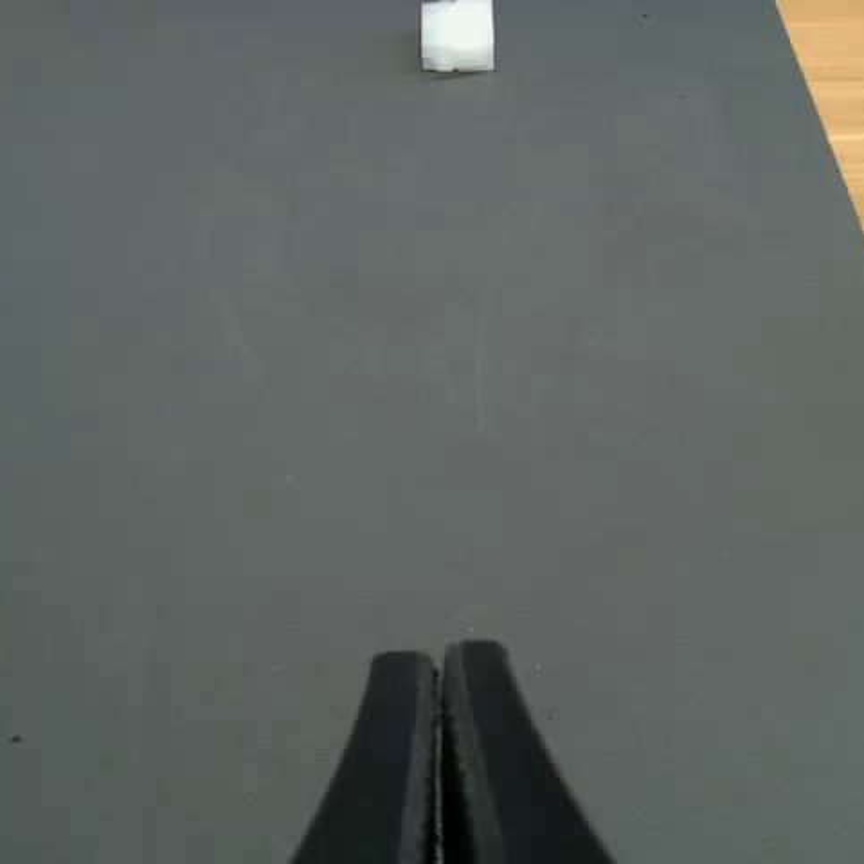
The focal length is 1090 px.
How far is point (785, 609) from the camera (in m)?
0.26
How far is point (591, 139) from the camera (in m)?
0.36
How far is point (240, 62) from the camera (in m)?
0.39
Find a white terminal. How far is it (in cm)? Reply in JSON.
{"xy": [449, 36], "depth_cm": 37.9}
